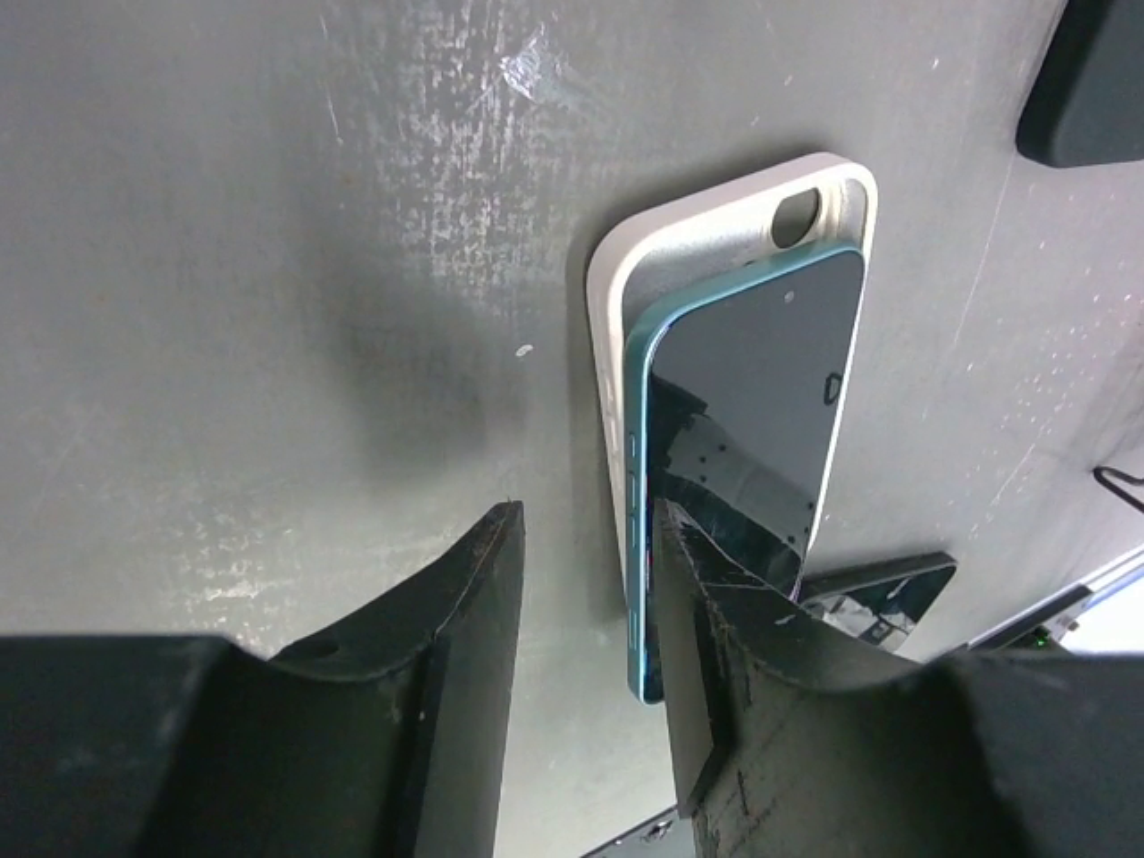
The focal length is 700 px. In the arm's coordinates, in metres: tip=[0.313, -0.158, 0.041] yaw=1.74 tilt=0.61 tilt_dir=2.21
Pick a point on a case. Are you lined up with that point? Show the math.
Case: at (706, 224)
Where the gripper would land, going straight down: (525, 453)
Gap right in the image ≈ 0.043 m
Gap up in the image ≈ 0.050 m
Image right, in the arm's axes = (cos(yaw), sin(yaw)) = (cos(1.74), sin(1.74)) = (-0.168, 0.986)
Image up, in the arm's axes = (-sin(yaw), cos(yaw)) = (-0.986, -0.168)
Move = gap right * image right + gap up * image up = 0.043 * (-0.168, 0.986) + 0.050 * (-0.986, -0.168) = (-0.057, 0.034) m
New position = tip + move = (0.313, -0.158) + (-0.057, 0.034) = (0.256, -0.124) m
Distance to move = sqrt((-0.057)^2 + 0.034^2) = 0.066 m
Lined up (within 0.02 m)? 0.066 >= 0.02, so no
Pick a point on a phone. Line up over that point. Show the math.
Phone: at (742, 447)
Where the gripper would land, going straight down: (525, 453)
Gap right in the image ≈ 0.054 m
Gap up in the image ≈ -0.008 m
Image right, in the arm's axes = (cos(yaw), sin(yaw)) = (cos(1.74), sin(1.74)) = (-0.168, 0.986)
Image up, in the arm's axes = (-sin(yaw), cos(yaw)) = (-0.986, -0.168)
Move = gap right * image right + gap up * image up = 0.054 * (-0.168, 0.986) + (-0.008) * (-0.986, -0.168) = (-0.001, 0.055) m
New position = tip + move = (0.313, -0.158) + (-0.001, 0.055) = (0.312, -0.103) m
Distance to move = sqrt((-0.001)^2 + 0.055^2) = 0.055 m
Already lined up (within 0.02 m)? 0.055 >= 0.02, so no
